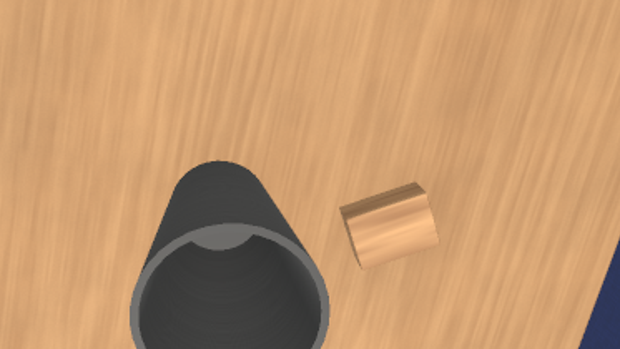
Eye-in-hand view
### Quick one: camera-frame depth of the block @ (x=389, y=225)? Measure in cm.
About 32.8 cm

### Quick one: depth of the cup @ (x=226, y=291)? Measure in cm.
About 30.0 cm

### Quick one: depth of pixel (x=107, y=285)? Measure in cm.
About 33.3 cm

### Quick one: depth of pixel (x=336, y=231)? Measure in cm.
About 34.4 cm

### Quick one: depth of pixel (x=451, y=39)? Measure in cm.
About 32.3 cm

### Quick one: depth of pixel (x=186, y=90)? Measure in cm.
About 31.0 cm

